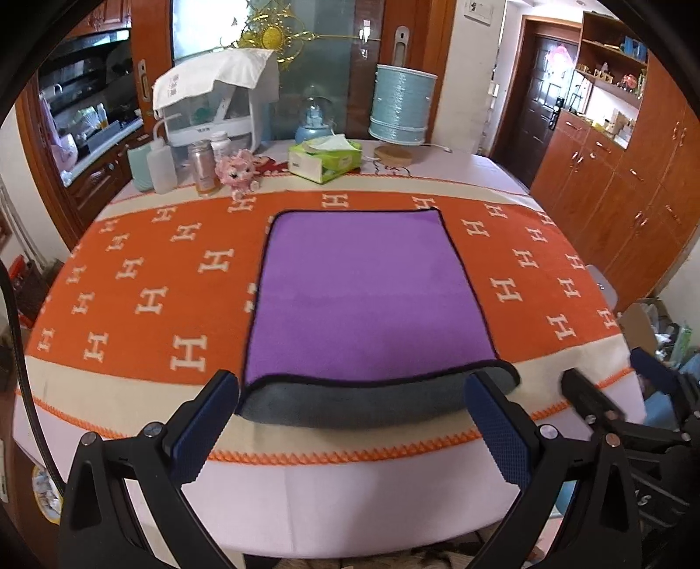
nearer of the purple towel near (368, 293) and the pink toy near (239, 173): purple towel
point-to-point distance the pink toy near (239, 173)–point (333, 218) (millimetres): 205
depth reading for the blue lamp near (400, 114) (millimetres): 479
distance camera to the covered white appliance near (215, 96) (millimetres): 484
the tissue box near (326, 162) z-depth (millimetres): 472
